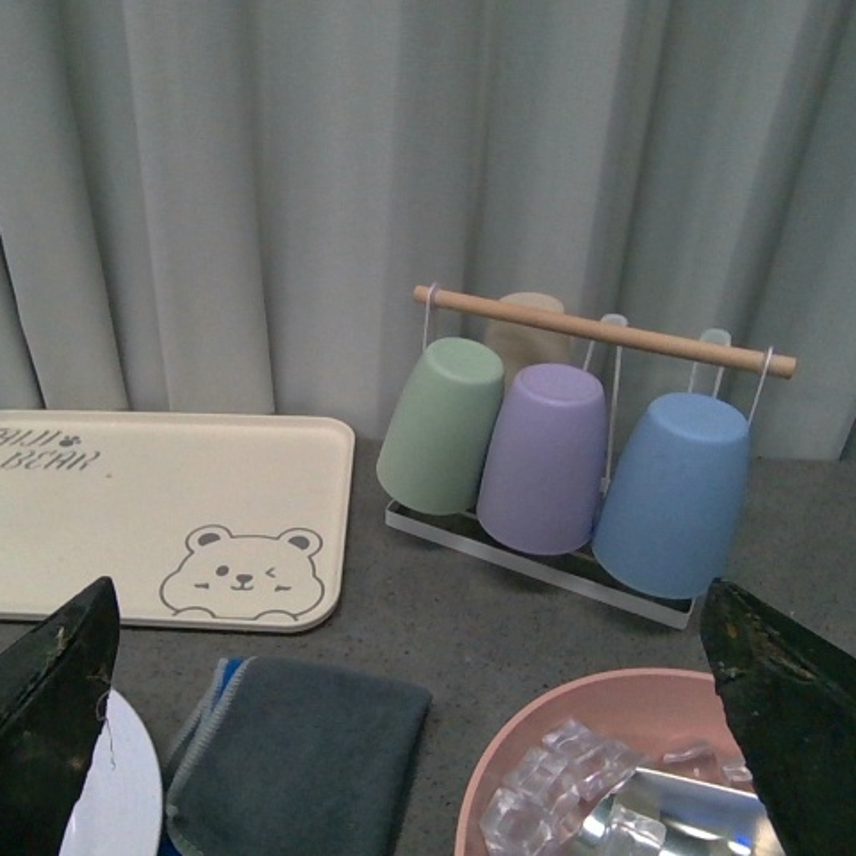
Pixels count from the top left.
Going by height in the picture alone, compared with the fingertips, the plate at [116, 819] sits lower.
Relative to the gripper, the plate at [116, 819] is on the left.
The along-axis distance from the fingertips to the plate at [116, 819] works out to 0.126 m.
